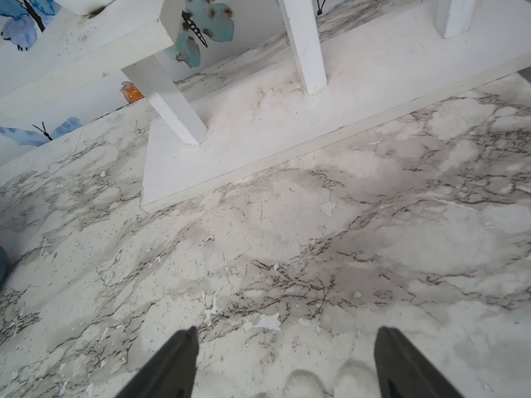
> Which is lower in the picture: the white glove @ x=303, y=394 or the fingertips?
the white glove @ x=303, y=394
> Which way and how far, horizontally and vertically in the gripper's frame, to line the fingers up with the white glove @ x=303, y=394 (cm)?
right 1.6, down 10.6
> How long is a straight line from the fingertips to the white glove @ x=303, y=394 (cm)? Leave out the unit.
11.5
